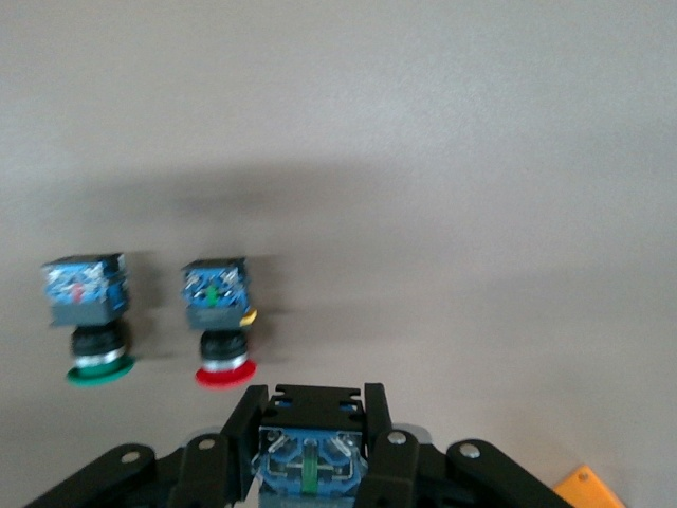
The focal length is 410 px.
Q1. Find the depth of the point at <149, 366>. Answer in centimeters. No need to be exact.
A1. roughly 29 centimeters

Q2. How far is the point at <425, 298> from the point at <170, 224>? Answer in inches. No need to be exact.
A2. roughly 7 inches

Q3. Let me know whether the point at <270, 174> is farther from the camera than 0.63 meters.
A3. no

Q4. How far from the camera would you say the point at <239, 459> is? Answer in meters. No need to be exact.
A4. roughly 0.12 meters

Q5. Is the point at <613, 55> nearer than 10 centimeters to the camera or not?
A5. no

